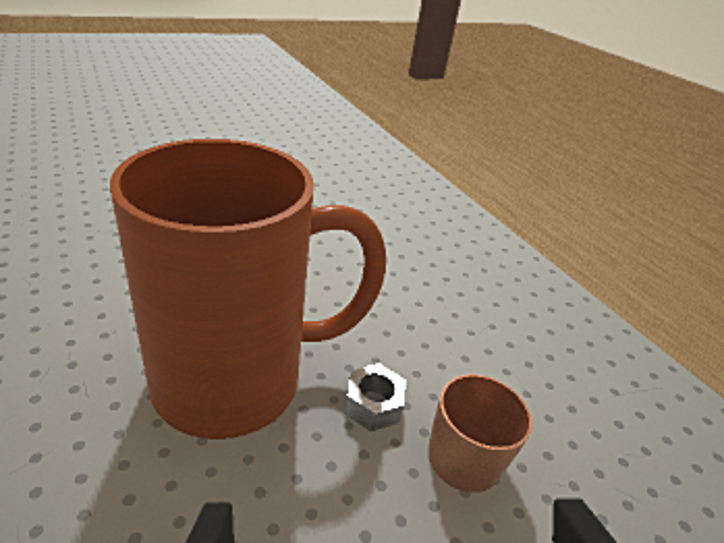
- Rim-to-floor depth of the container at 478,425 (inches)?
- 1.2 inches.
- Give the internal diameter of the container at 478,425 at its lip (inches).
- 1.3 inches.
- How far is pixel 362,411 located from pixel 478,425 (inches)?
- 2.1 inches.
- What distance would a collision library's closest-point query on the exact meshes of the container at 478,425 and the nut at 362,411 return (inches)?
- 0.6 inches.
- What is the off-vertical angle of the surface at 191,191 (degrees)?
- 0 deg.
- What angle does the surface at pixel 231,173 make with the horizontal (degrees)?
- 90 deg.
